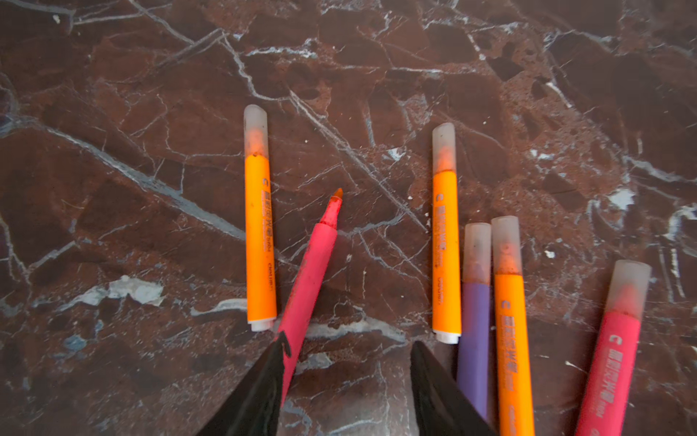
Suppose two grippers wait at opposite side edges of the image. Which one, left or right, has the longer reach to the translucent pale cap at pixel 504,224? left
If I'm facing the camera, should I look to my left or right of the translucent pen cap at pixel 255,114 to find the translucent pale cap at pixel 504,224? left
